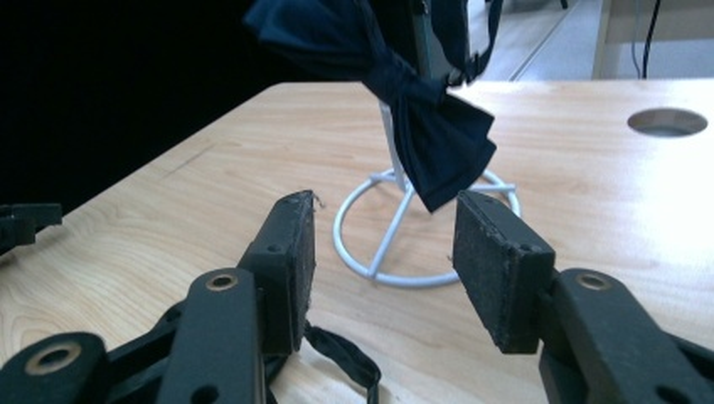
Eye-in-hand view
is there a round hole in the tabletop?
yes, over on the right
Point (x=549, y=196) vs the strap at (x=342, y=357), which is nearer the lens?
The strap at (x=342, y=357).
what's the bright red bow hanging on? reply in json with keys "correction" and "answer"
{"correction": "the bow is dark navy, not bright red", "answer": "a stand with a white wire base"}
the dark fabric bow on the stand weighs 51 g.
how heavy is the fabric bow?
51 g
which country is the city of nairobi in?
nairobi is in kenya.
Kindly provide the distance between point (x=593, y=162) and point (x=228, y=108). (in millimeters)
Approximately 1254 mm.
I need the depth offset of point (x=522, y=24) relative to point (x=140, y=100), please. (in millimeters)
Approximately 1502 mm.
I'm wondering how far point (x=549, y=196) is from the strap at (x=342, y=357). (in millimeters)
Approximately 183 mm.
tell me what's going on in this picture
two black gripper jaws are open over a light wood table. past them, a dark bow-shaped piece of fabric hangs on a stand with a round white wire base. a thin black strap lies on the table near the left jaw, and the area off to the upper left is very dark.
